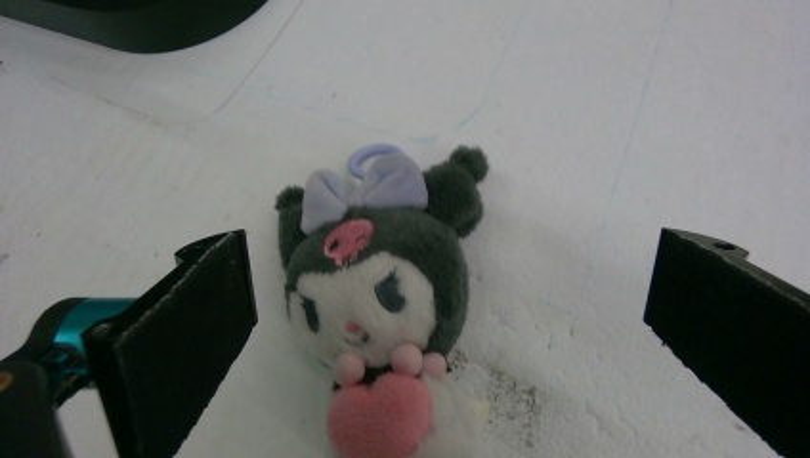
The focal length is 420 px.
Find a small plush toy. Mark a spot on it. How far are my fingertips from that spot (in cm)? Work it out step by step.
Where the fingertips would meet: at (437, 252), depth ≈ 11.2 cm
Small plush toy: at (373, 256), depth ≈ 12.9 cm
Forward = object depth - fingertip depth = 12.9 - 11.2 = 1.7 cm
Right of the fingertips ≈ -1.8 cm
Down from the fingertips ≈ 0.2 cm
Distance = √(forward² + right² + down²) = √(1.7² + (-1.8)² + 0.2²) = 2.5 cm
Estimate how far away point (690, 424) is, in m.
0.149
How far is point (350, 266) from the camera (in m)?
0.130
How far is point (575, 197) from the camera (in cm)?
18.8
